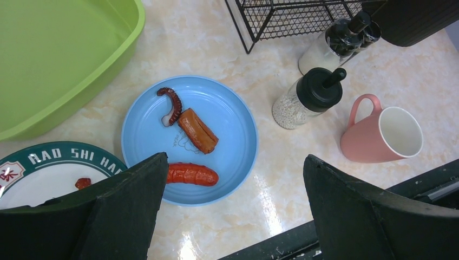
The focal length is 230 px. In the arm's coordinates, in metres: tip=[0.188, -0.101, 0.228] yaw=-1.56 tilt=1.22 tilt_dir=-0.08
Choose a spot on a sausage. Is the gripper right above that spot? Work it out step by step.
Sausage: pixel (191, 173)
Going straight down, the gripper lands at: (198, 189)
Offset right in the picture ≈ -0.012 m
Offset up in the picture ≈ 0.020 m
Picture right, in the arm's axes = (cos(yaw), sin(yaw)) = (cos(-1.56), sin(-1.56)) = (0.011, -1.000)
Picture up, in the arm's axes = (-sin(yaw), cos(yaw)) = (1.000, 0.011)
Move = offset right × picture right + offset up × picture up = -0.012 × (0.011, -1.000) + 0.020 × (1.000, 0.011) = (0.020, 0.012) m
New position = tip + move = (0.188, -0.101) + (0.020, 0.012) = (0.208, -0.089) m
Distance to move = √(0.020² + 0.012²) = 0.023 m
Lined up (within 0.02 m)? 0.023 ≥ 0.02, so no
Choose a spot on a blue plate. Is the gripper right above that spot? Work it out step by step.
Blue plate: pixel (149, 138)
Going straight down, the gripper lands at: (198, 189)
Offset right in the picture ≈ -0.076 m
Offset up in the picture ≈ 0.073 m
Picture right, in the arm's axes = (cos(yaw), sin(yaw)) = (cos(-1.56), sin(-1.56)) = (0.011, -1.000)
Picture up, in the arm's axes = (-sin(yaw), cos(yaw)) = (1.000, 0.011)
Move = offset right × picture right + offset up × picture up = -0.076 × (0.011, -1.000) + 0.073 × (1.000, 0.011) = (0.072, 0.077) m
New position = tip + move = (0.188, -0.101) + (0.072, 0.077) = (0.260, -0.024) m
Distance to move = √(0.072² + 0.077²) = 0.105 m
Lined up (within 0.02 m)? 0.105 ≥ 0.02, so no
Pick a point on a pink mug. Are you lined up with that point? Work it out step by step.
Pink mug: pixel (383, 139)
Going straight down, the gripper lands at: (198, 189)
Offset right in the picture ≈ 0.255 m
Offset up in the picture ≈ 0.069 m
Picture right, in the arm's axes = (cos(yaw), sin(yaw)) = (cos(-1.56), sin(-1.56)) = (0.011, -1.000)
Picture up, in the arm's axes = (-sin(yaw), cos(yaw)) = (1.000, 0.011)
Move = offset right × picture right + offset up × picture up = 0.255 × (0.011, -1.000) + 0.069 × (1.000, 0.011) = (0.072, -0.254) m
New position = tip + move = (0.188, -0.101) + (0.072, -0.254) = (0.260, -0.355) m
Distance to move = √(0.072² + (-0.254)²) = 0.264 m
Lined up (within 0.02 m)? 0.264 ≥ 0.02, so no
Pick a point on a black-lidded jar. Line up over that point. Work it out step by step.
Black-lidded jar: pixel (314, 94)
Going straight down, the gripper lands at: (198, 189)
Offset right in the picture ≈ 0.141 m
Offset up in the picture ≈ 0.121 m
Picture right, in the arm's axes = (cos(yaw), sin(yaw)) = (cos(-1.56), sin(-1.56)) = (0.011, -1.000)
Picture up, in the arm's axes = (-sin(yaw), cos(yaw)) = (1.000, 0.011)
Move = offset right × picture right + offset up × picture up = 0.141 × (0.011, -1.000) + 0.121 × (1.000, 0.011) = (0.123, -0.140) m
New position = tip + move = (0.188, -0.101) + (0.123, -0.140) = (0.311, -0.241) m
Distance to move = √(0.123² + (-0.140)²) = 0.186 m
Already lined up (within 0.02 m)? 0.186 ≥ 0.02, so no
